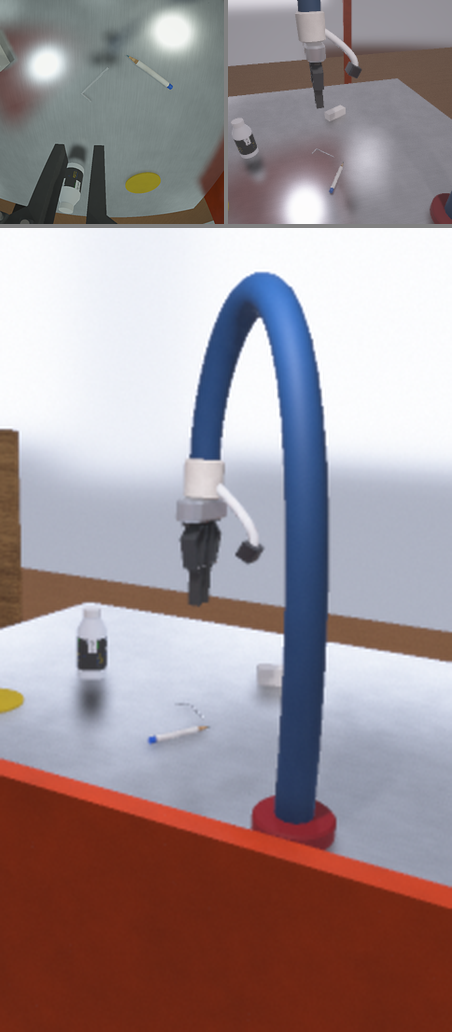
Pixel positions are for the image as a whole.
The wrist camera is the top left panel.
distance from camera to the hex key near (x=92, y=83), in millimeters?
249 millimeters
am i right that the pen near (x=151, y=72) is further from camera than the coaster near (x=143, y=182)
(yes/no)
no
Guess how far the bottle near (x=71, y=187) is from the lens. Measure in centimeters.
28.0 centimeters
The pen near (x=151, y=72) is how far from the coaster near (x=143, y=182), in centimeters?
29.8 centimeters
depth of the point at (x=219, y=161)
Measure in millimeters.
363 millimeters
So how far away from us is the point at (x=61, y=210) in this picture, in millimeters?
250 millimeters
